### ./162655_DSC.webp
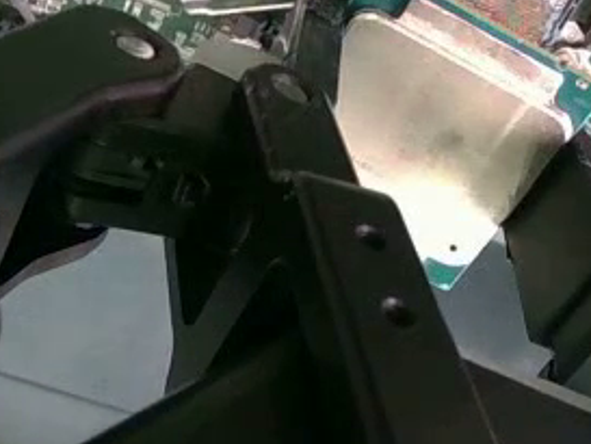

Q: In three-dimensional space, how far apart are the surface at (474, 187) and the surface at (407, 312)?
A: 75 mm
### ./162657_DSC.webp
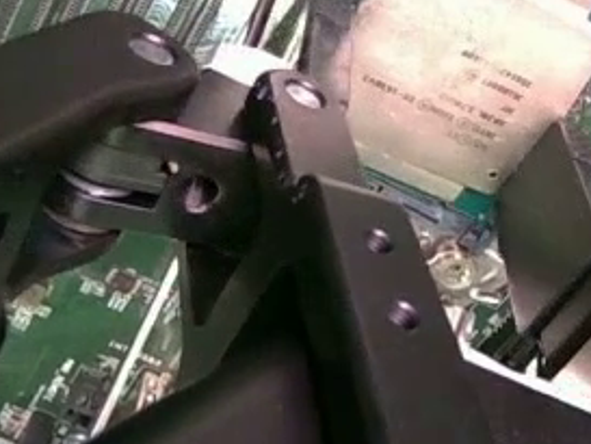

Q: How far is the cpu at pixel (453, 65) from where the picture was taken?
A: I'd say 145 mm.
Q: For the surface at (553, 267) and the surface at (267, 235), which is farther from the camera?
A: The surface at (553, 267) is further away.
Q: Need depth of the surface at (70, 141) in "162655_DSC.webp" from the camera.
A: About 99 mm from the camera.
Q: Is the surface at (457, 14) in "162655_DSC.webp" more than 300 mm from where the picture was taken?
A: nope
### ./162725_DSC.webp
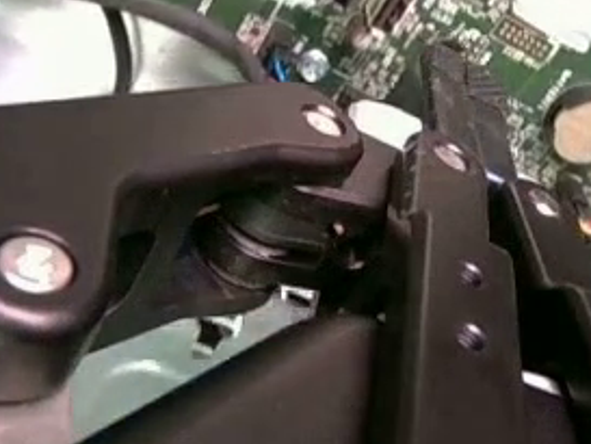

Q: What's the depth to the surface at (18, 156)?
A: About 84 mm.
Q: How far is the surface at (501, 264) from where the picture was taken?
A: About 102 mm.
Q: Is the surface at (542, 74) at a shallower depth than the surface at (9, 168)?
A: nope
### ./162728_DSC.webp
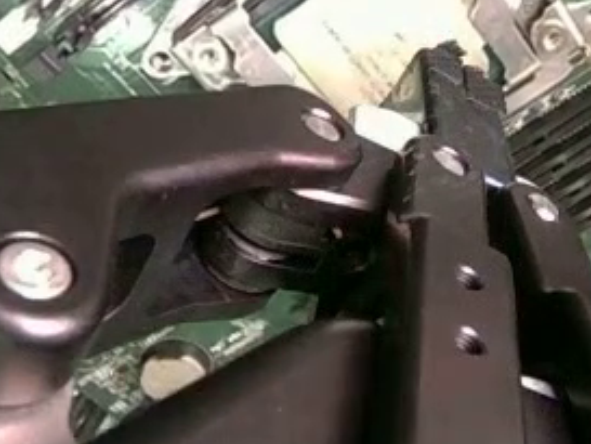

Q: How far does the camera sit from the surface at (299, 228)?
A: About 114 mm from the camera.
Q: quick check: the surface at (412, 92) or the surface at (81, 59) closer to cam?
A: It's the surface at (412, 92).
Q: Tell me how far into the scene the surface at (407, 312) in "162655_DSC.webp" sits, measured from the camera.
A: I'd estimate 84 mm.
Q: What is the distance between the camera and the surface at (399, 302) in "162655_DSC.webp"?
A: It's about 84 mm away.
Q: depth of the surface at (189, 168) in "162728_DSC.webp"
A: Around 96 mm.
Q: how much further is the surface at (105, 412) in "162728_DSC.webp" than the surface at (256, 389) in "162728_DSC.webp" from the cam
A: 218 mm, approximately.
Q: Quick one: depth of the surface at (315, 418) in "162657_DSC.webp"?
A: 77 mm or so.
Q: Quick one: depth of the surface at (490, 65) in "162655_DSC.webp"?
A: Somewhere near 147 mm.
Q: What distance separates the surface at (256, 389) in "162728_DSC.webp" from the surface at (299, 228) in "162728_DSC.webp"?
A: Close to 37 mm.
